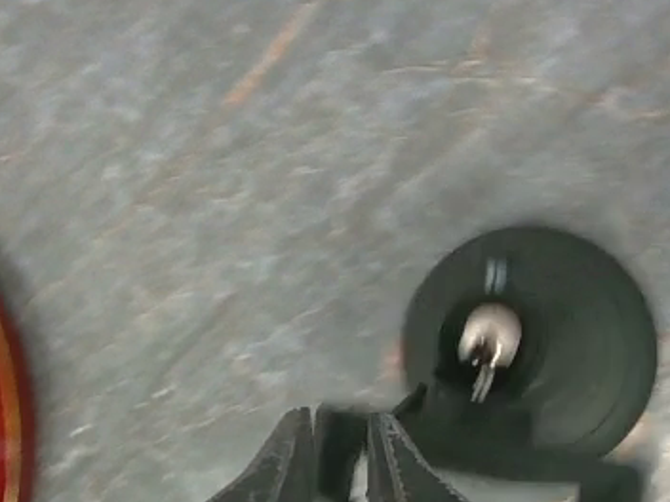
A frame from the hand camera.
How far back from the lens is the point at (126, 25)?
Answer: Approx. 44.6 cm.
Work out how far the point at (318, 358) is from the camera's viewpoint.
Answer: Approx. 37.4 cm.
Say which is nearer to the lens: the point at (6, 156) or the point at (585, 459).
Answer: The point at (585, 459).
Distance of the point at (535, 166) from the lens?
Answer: Approx. 34.9 cm.
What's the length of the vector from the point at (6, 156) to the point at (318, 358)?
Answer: Approx. 24.2 cm.
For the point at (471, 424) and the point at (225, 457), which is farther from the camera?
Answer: The point at (225, 457).
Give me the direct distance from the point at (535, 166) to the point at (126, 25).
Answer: Approx. 25.2 cm.
